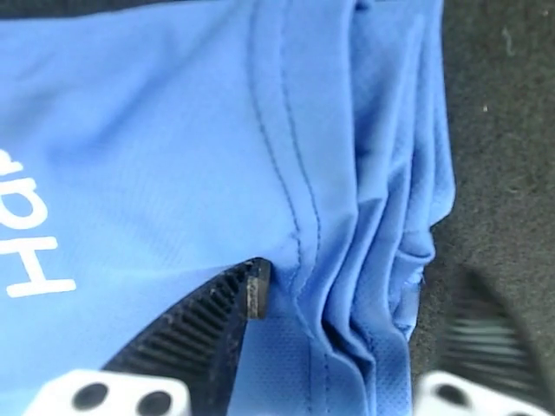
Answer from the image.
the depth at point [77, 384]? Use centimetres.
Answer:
Its depth is about 7.4 centimetres.
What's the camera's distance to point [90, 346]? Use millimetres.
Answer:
The depth is 132 millimetres.
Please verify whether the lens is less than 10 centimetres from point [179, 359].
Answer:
Yes.
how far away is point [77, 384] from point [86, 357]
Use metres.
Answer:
0.066 metres or so.
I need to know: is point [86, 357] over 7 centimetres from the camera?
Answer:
Yes.
